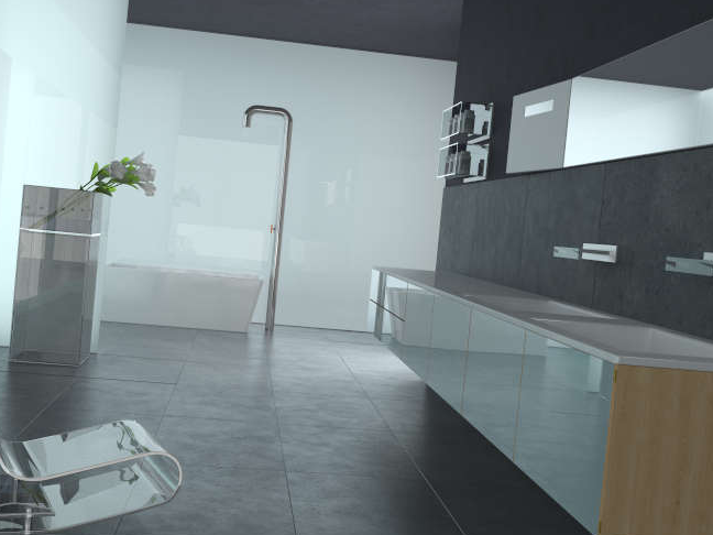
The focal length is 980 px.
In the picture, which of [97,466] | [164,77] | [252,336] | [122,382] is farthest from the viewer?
[164,77]

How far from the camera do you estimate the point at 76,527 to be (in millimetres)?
4138

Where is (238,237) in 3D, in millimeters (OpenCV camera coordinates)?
(-1572, -403, 12977)

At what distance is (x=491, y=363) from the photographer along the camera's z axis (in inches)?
170

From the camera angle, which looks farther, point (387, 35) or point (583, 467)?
point (387, 35)

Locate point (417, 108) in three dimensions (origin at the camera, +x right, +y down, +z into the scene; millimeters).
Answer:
(827, -2152, 13167)

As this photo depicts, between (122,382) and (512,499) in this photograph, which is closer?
(512,499)

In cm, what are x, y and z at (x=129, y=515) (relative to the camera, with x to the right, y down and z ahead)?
(-103, 112, 443)

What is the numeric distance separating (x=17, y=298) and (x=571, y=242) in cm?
487

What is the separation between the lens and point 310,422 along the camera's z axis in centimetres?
690

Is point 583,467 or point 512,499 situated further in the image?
point 512,499

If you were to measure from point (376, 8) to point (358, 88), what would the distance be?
8.40 ft

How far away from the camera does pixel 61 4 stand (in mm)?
8883

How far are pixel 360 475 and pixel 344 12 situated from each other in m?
6.71

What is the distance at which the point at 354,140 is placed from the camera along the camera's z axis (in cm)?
1309

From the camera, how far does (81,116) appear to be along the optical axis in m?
8.96

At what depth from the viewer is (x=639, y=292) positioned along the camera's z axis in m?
4.57

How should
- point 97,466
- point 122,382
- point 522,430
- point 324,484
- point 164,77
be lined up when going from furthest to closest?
point 164,77 → point 122,382 → point 324,484 → point 97,466 → point 522,430

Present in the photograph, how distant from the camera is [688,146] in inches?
163

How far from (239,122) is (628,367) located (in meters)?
10.5

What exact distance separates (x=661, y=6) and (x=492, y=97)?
3194mm

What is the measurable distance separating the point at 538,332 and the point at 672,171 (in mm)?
1175

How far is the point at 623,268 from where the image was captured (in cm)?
479
